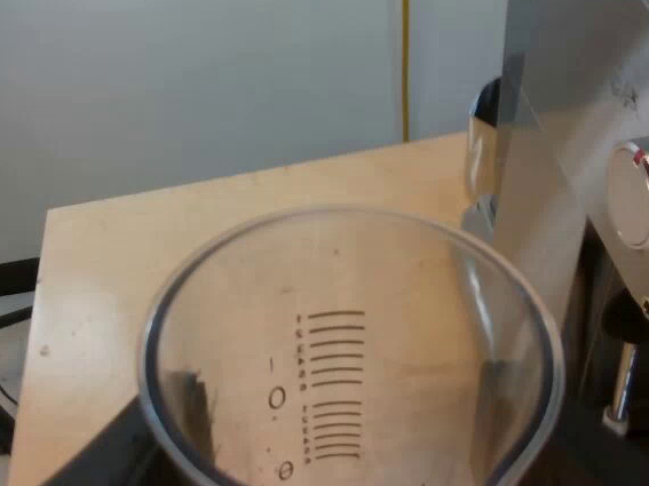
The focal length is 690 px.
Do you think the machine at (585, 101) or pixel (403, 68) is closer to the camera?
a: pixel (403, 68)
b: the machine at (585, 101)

b

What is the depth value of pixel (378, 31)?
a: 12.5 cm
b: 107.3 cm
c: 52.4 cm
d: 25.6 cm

b

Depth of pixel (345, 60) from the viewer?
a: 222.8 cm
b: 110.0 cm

b

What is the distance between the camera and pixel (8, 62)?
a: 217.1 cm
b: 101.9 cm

b

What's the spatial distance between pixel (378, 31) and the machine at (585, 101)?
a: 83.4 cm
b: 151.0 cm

a

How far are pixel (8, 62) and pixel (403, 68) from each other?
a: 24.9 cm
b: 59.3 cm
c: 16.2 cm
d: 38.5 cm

b

